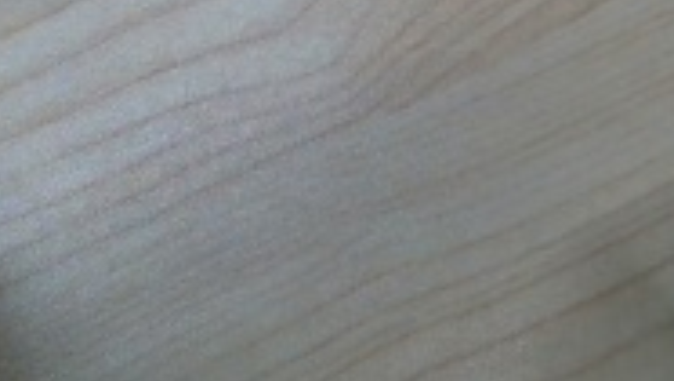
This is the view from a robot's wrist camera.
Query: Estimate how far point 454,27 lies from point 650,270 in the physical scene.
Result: ~1.7in
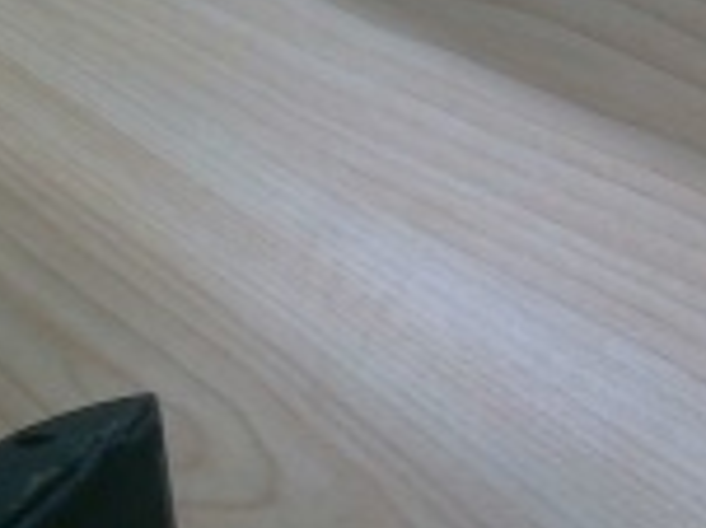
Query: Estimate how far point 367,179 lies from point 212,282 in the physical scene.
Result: ~1.3in
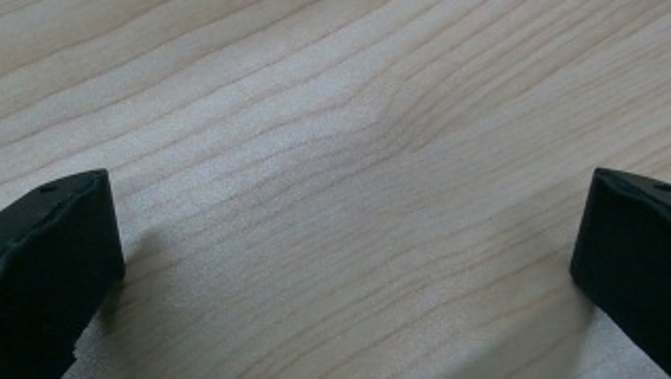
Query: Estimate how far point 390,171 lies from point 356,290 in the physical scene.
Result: ~1.1in
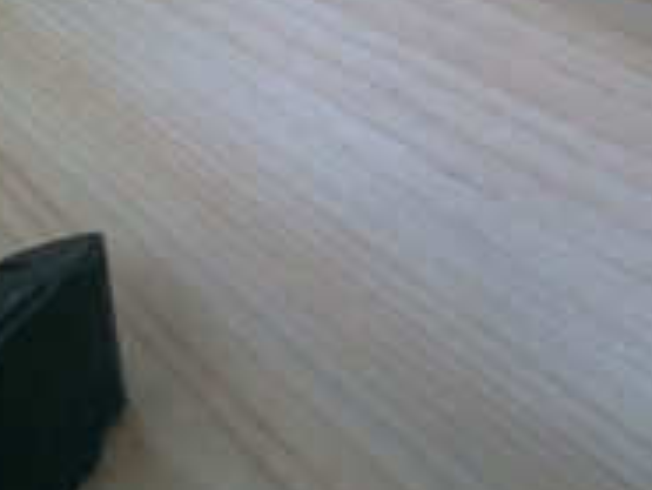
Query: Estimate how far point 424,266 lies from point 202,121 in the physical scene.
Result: ~1.6in
